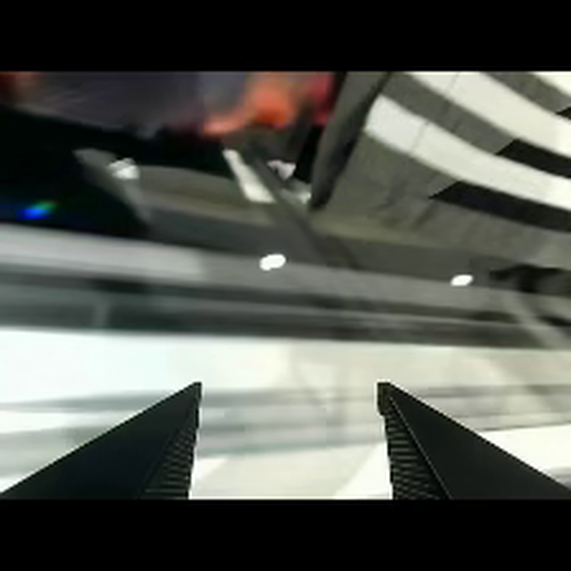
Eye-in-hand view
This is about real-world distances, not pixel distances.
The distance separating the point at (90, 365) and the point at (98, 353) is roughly 0.6 centimeters.
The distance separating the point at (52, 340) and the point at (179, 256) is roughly 5.1 centimeters.
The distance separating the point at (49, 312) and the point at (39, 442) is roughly 5.7 centimeters.
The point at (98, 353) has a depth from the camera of 21.4 centimeters.
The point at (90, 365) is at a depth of 21.6 centimeters.
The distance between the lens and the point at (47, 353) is 20.5 centimeters.
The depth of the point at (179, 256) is 20.6 centimeters.
